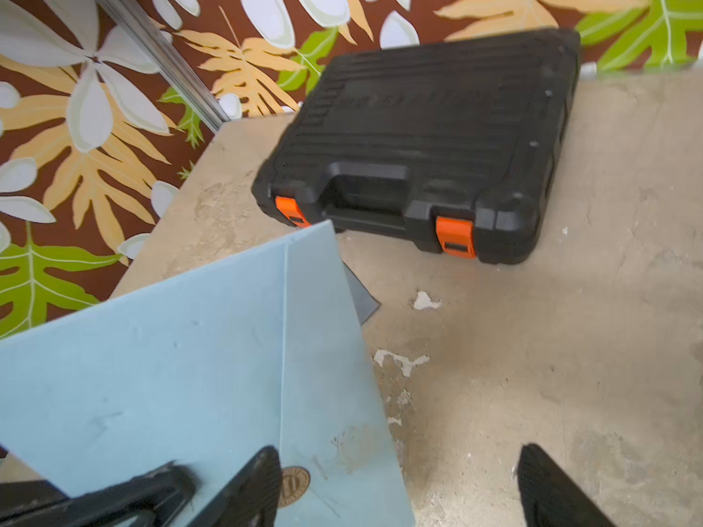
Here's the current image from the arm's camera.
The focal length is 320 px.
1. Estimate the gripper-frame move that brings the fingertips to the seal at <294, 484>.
Left 4.8 cm, down 5.7 cm, forward 3.0 cm
